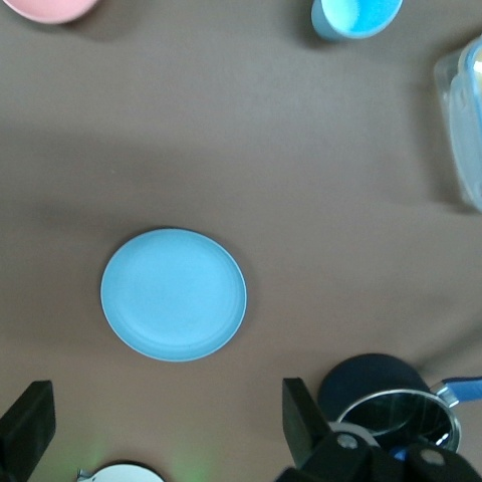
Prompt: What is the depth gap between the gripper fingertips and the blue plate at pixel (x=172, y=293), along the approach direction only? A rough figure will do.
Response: 15 inches.

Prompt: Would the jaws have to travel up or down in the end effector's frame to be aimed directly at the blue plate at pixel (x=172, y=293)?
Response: Down.

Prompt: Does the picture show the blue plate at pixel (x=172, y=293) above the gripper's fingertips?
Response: Yes.

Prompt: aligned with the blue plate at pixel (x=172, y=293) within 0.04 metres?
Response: No.

